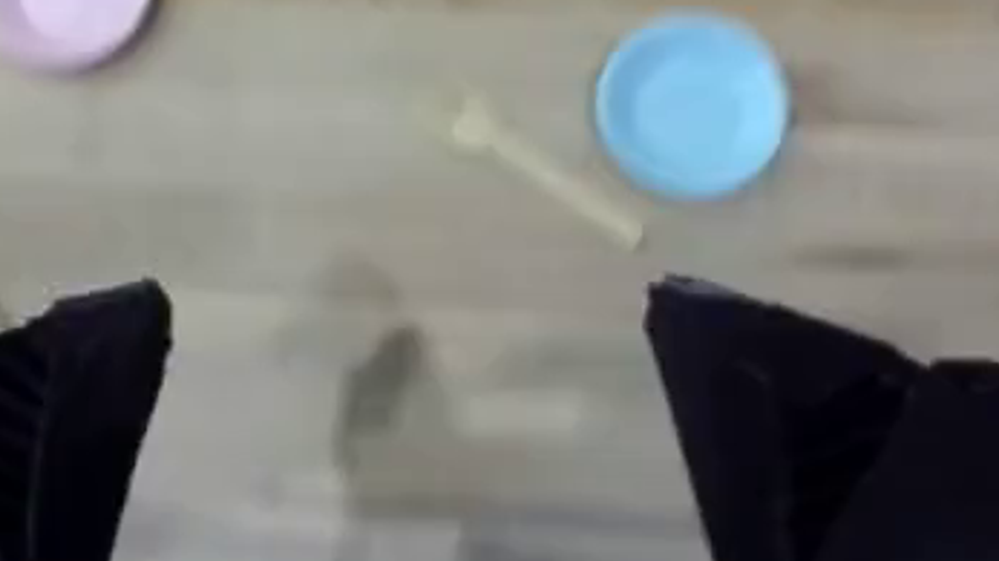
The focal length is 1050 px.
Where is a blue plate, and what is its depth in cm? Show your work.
Location: (692, 102)
Edge pixels: (594, 105), (787, 105)
Span in the image = 787 - 594 = 193 px
Real span ≈ 8.1 cm
Distance from the camera = focal length · real span / span in the image = 1050 · 8.1 / 193 = 44.1 cm
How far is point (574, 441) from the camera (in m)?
0.438
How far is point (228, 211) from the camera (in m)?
0.458
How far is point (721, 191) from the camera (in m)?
0.439
